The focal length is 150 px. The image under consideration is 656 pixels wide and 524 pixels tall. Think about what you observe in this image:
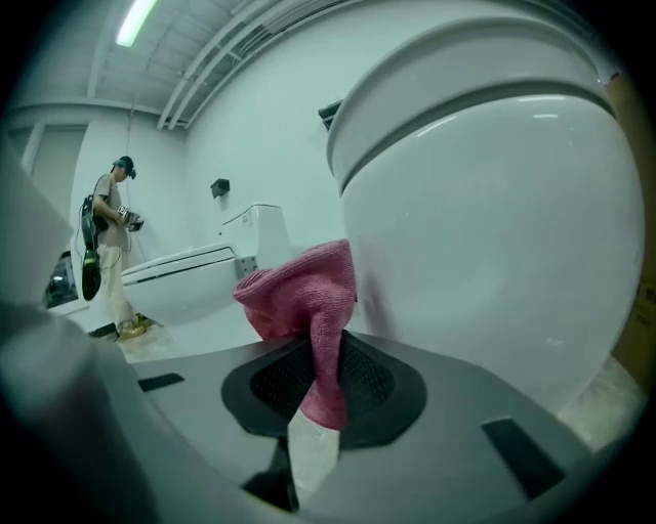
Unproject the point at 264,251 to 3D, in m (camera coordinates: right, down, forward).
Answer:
(-0.276, -0.028, 0.649)

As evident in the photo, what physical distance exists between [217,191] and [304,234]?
919 mm

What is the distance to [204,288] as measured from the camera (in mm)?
412

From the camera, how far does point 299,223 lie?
920mm

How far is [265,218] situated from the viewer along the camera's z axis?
2.181 feet

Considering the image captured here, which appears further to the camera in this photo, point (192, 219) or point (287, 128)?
point (192, 219)

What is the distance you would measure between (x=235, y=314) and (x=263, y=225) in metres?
0.39

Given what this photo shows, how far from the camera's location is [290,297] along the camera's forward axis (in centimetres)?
9.6

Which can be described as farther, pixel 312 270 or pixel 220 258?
pixel 220 258

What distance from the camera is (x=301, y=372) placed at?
3.25 inches

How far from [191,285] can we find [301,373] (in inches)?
19.35

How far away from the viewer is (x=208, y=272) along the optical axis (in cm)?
41.6

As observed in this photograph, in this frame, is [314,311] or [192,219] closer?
[314,311]

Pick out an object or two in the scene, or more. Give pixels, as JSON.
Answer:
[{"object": "standing person", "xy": [107, 247]}]

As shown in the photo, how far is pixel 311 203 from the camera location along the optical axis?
0.86 metres

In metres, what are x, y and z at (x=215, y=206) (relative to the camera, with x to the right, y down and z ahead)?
(-1.071, -0.492, 1.247)

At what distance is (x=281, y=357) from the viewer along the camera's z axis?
69mm

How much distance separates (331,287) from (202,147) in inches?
89.41
